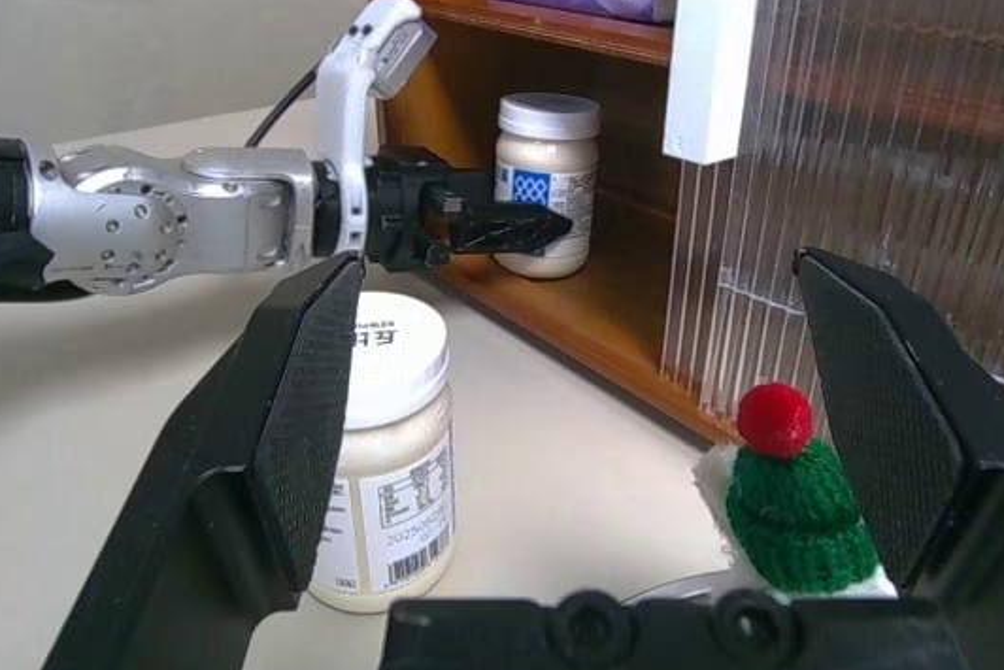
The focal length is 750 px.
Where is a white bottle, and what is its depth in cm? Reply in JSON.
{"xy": [550, 129], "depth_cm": 36.6}
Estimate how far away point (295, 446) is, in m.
0.079
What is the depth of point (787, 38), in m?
0.235
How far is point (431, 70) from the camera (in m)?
0.412
